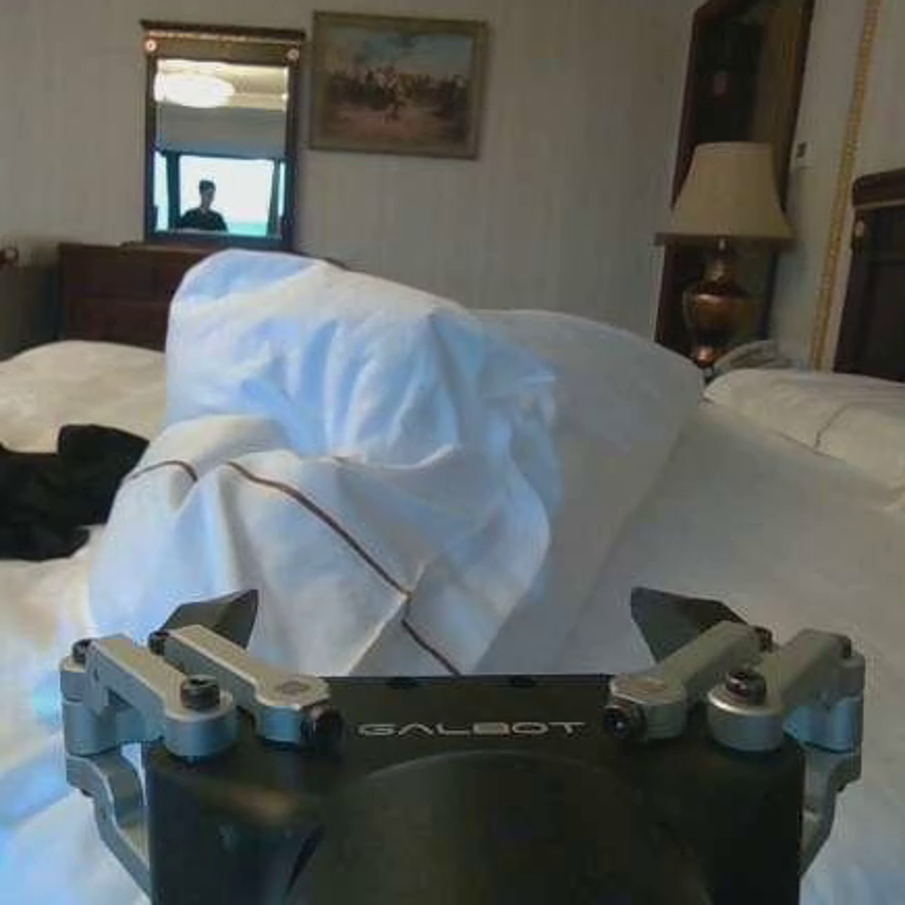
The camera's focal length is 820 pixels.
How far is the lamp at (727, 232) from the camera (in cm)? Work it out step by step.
Physical span: about 61.4 cm
Edge pixels: (687, 327), (765, 143)
Span in the image = sqrt((765 - 687)^2 + (327 - 143)^2) = 200 px
Depth = focal length * physical span / span in the image = 820 * 61.4 / 200 = 251.7 cm
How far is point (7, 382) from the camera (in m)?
1.465
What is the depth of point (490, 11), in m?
3.730
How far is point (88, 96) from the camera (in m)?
3.778
